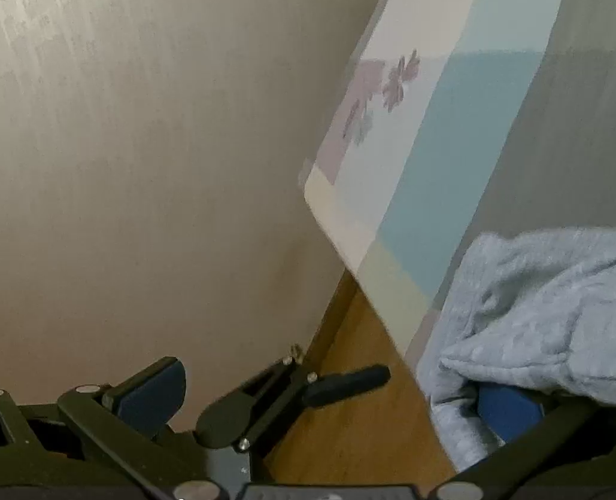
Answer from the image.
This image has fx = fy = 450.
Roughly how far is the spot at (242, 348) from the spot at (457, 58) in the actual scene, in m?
Around 1.512 metres, point to point.
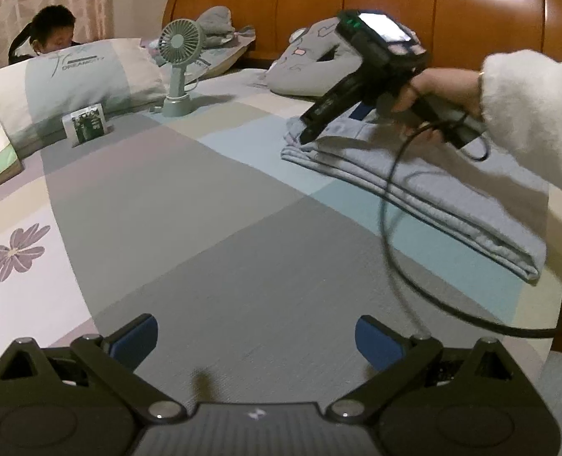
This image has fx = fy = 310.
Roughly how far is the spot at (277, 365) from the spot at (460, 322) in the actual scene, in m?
Around 0.143 metres, point to point.
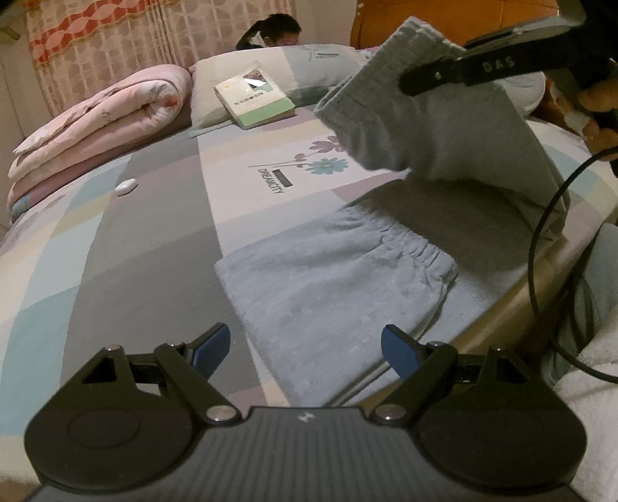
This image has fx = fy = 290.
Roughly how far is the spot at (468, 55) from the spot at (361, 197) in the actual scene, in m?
Around 0.243 metres, point to point.
